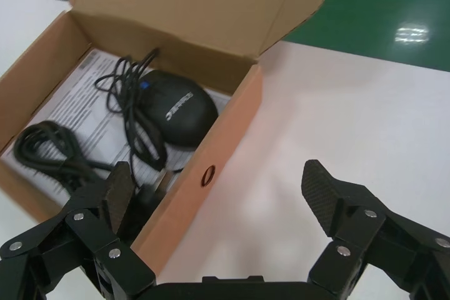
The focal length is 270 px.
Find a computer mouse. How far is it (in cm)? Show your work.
Pixel: (179, 107)
Edges: (153, 123), (201, 87)
Span in the image = sqrt((201 - 153)^2 + (123 - 87)^2) = 60 px
True span: about 5.1 cm
Distance from the camera = focal length * true span / span in the image = 270 * 5.1 / 60 = 22.9 cm
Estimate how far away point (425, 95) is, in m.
0.218
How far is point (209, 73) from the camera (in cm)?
25.3
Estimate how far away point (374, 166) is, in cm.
20.8
